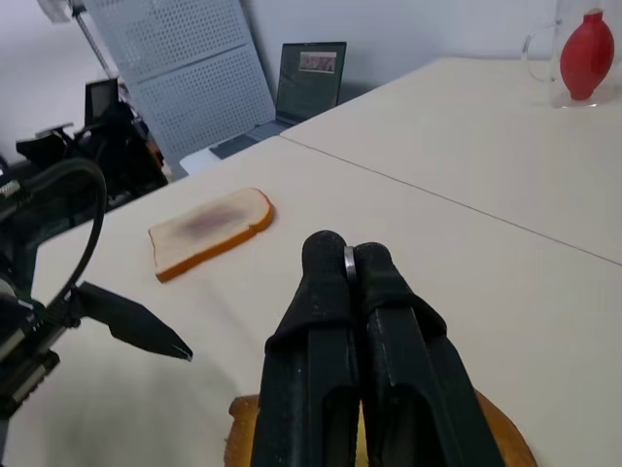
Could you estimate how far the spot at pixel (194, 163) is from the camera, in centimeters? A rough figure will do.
approximately 109 centimeters
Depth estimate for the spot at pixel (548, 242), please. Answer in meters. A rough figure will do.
approximately 0.28 meters
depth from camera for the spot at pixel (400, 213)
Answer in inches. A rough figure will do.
approximately 14 inches
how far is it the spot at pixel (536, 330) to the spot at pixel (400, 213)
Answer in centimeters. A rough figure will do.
approximately 16 centimeters
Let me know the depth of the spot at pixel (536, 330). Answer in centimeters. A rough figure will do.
approximately 22 centimeters
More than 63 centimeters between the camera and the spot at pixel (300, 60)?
yes
